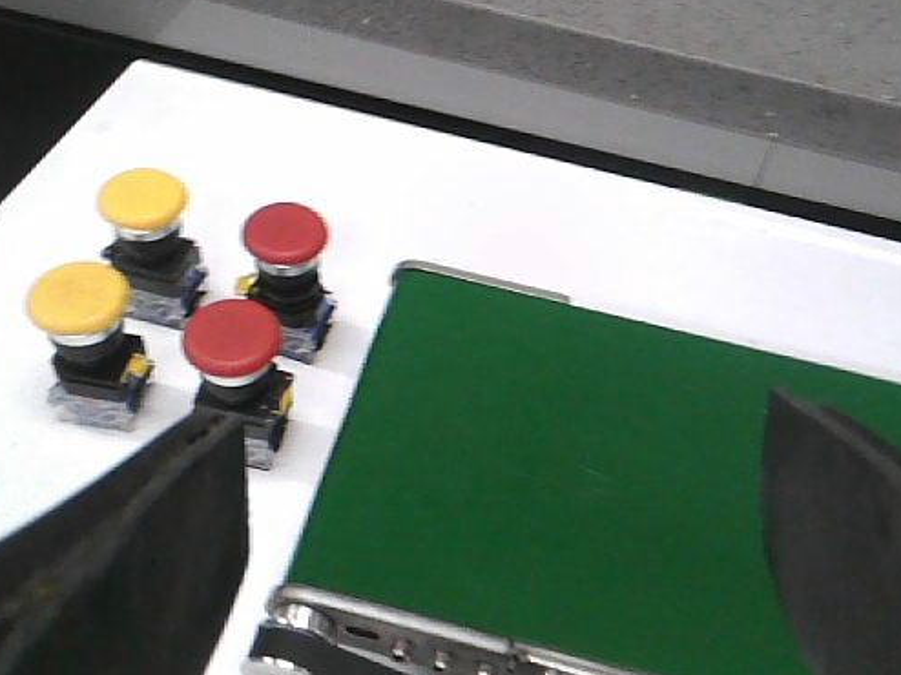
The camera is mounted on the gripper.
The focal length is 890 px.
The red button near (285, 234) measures 36 mm across.
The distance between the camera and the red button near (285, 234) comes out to 395 mm.
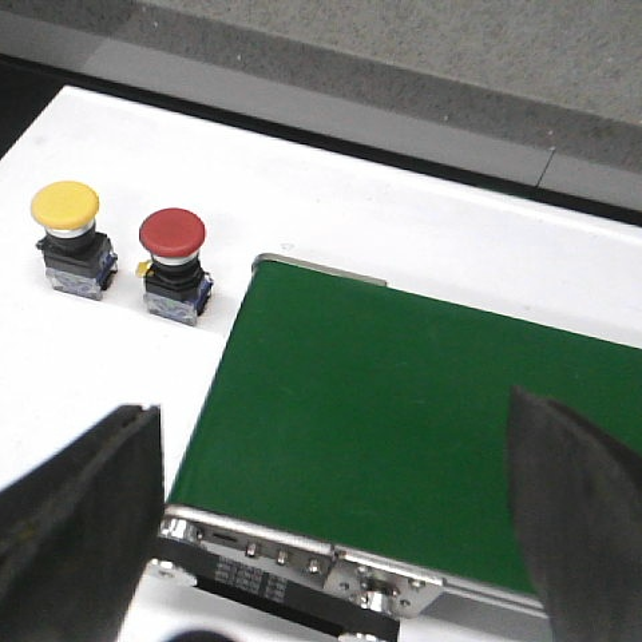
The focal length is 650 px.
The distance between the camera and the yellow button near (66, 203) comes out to 391 mm.
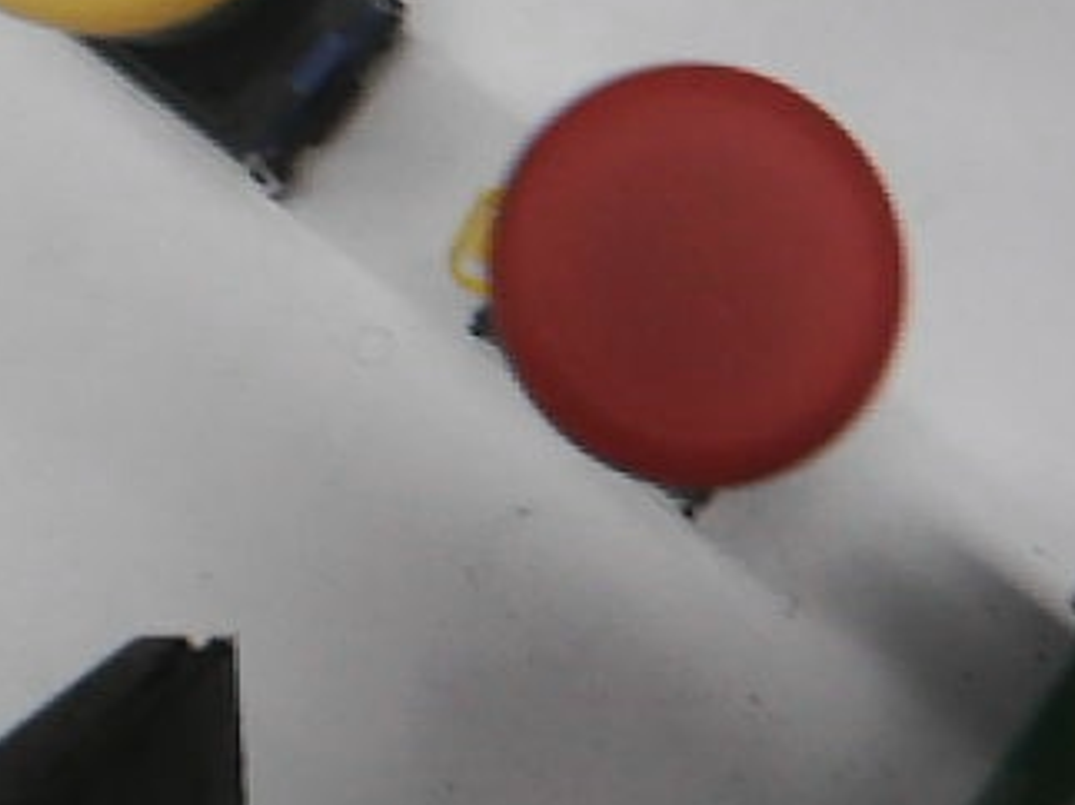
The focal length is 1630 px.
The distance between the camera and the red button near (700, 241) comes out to 148 mm.
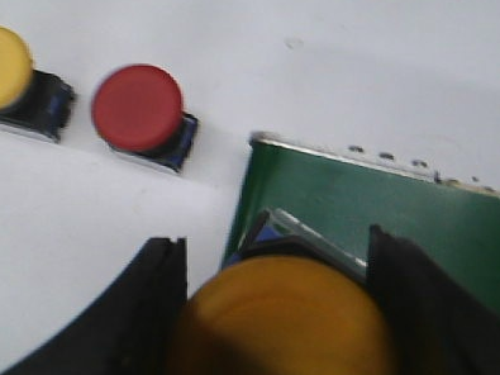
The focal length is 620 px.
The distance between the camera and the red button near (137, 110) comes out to 257 mm.
